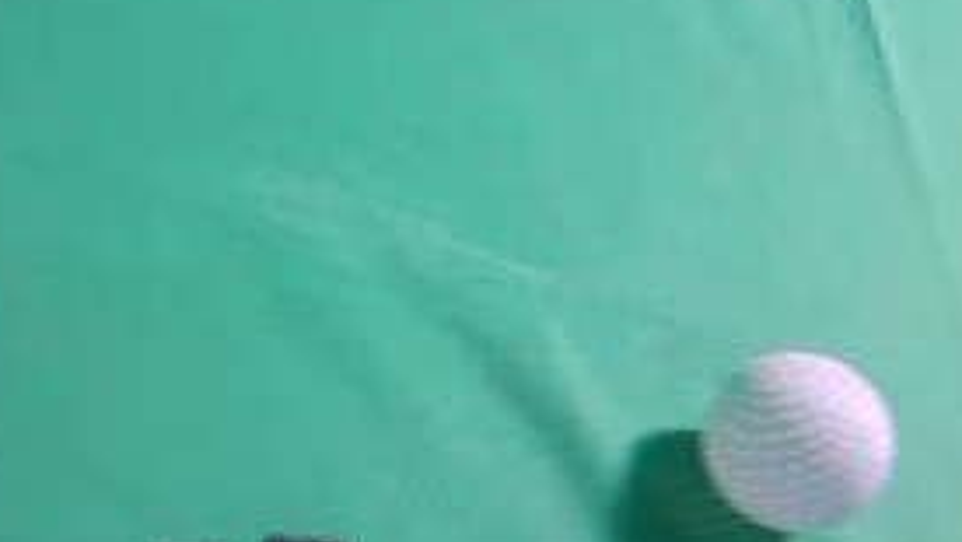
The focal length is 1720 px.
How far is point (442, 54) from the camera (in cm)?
46.6
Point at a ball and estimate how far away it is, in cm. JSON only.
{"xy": [799, 442], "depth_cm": 37.0}
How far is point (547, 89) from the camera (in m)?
0.472
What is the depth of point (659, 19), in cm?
51.3
